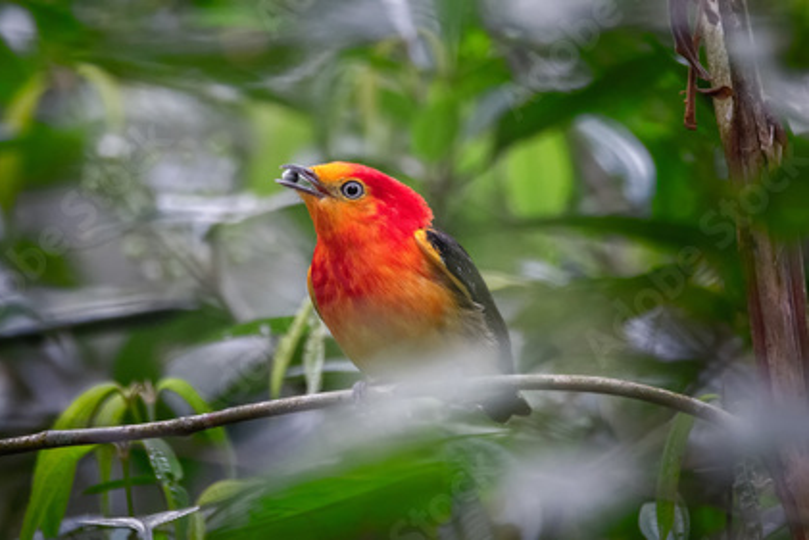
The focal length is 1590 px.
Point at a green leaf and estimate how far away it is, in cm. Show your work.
Pixel: (343, 500)
Edges: (214, 523), (456, 477)
Span in pixels = √((456 − 214)² + (523 − 477)²) = 246 px
Real span ≈ 6.1 cm
Distance from the camera = focal length × real span / span in pixels = 1590 × 6.1 / 246 = 39.4 cm
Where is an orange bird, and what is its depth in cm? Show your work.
Pixel: (398, 283)
Edges: (300, 166), (510, 416)
Span in pixels = √((510 − 300)² + (416 − 166)²) = 326 px
Real span ≈ 10.4 cm
Distance from the camera = focal length × real span / span in pixels = 1590 × 10.4 / 326 = 50.7 cm
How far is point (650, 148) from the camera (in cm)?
57.7
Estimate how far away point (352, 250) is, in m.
0.507
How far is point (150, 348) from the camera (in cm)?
62.5
